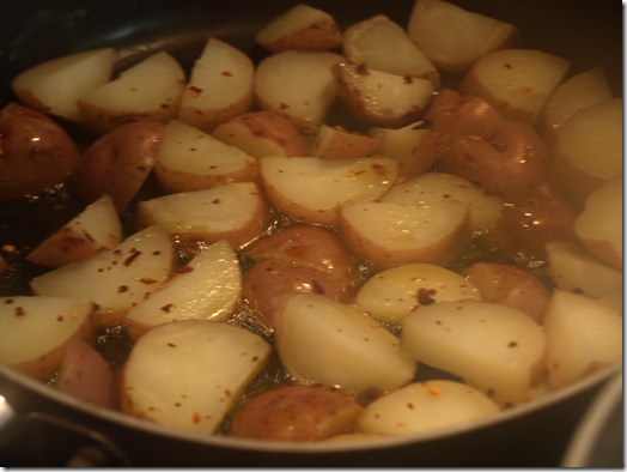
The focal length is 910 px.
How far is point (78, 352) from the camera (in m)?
0.30
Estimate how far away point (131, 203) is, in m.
0.38
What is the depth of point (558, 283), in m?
0.34
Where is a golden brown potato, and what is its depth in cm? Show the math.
Position in the image: (297, 415)
Endpoints: (235, 419), (363, 409)
Size in the image = sqrt((363 - 235)**2 + (419 - 409)**2) = 128 px
Real size ~ 4.0 cm
Distance = focal length * real size / size in the image = 910 * 4.0 / 128 = 28.4 cm
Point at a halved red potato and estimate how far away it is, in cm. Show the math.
Position in the image: (189, 373)
Endpoints: (120, 397), (269, 346)
Size in the image = sqrt((269 - 120)**2 + (397 - 346)**2) = 157 px
Real size ~ 5.2 cm
Distance = focal length * real size / size in the image = 910 * 5.2 / 157 = 30.1 cm
